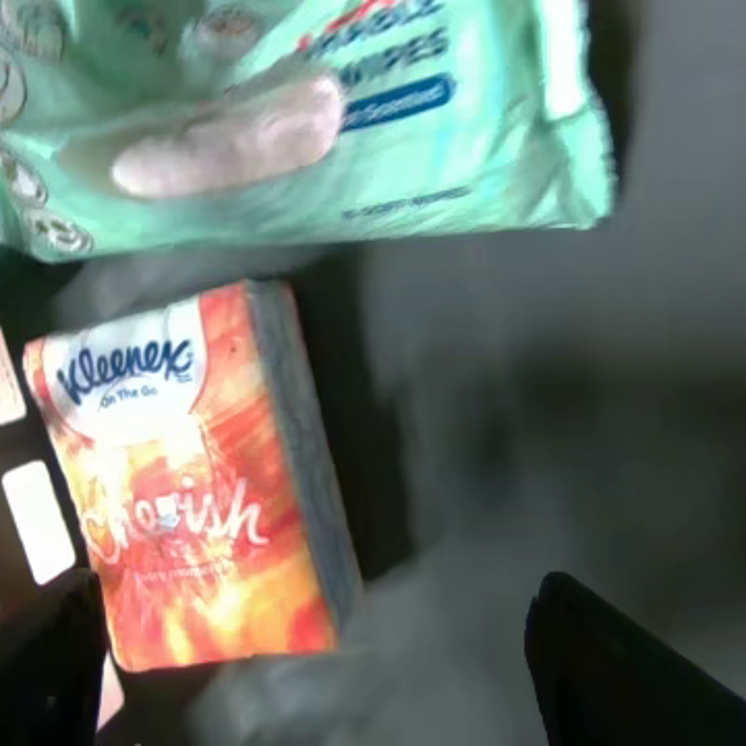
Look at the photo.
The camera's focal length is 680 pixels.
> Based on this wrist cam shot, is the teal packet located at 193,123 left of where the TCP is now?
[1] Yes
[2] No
[1] Yes
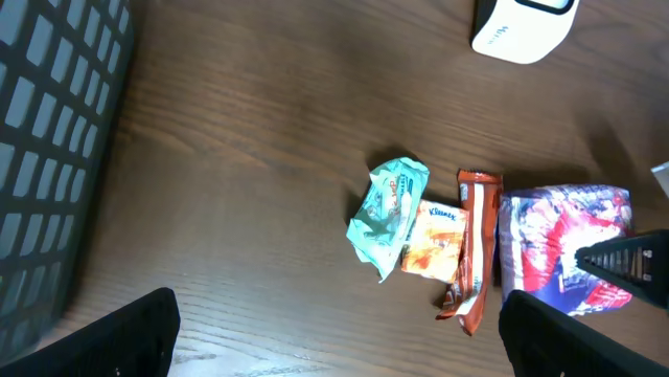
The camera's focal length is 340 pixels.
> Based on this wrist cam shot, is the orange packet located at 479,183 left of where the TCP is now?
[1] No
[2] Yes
[1] No
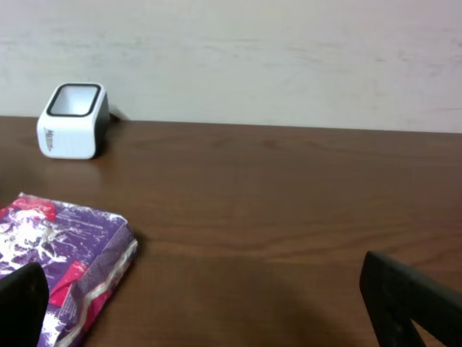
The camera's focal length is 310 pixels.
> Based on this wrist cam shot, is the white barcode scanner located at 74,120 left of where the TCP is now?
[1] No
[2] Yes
[2] Yes
